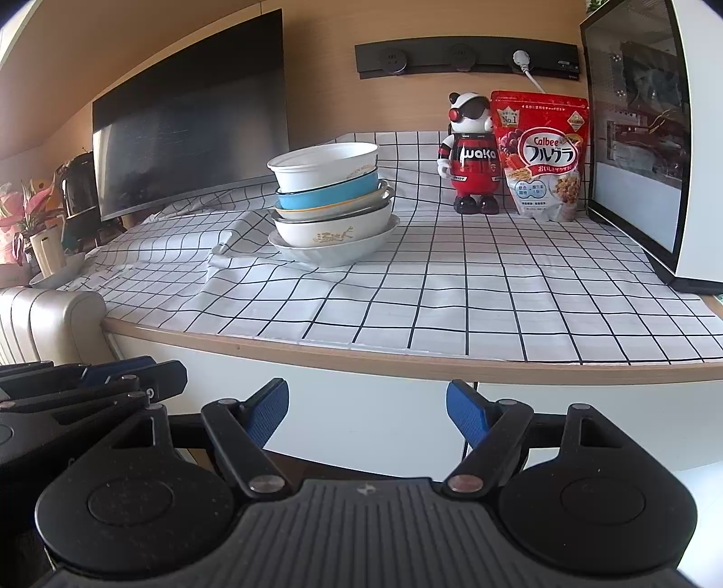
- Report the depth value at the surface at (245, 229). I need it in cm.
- The depth is 58.6 centimetres.
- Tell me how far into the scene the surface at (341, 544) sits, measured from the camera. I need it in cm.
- Maybe 4.1 centimetres.
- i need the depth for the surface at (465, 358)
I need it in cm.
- Approximately 25.1 centimetres.
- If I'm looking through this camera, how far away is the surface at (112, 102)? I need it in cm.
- Depth: 69.6 centimetres.
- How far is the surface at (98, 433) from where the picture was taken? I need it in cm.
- Estimated at 6.9 centimetres.
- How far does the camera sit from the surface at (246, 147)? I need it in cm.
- 66.4 centimetres, roughly.
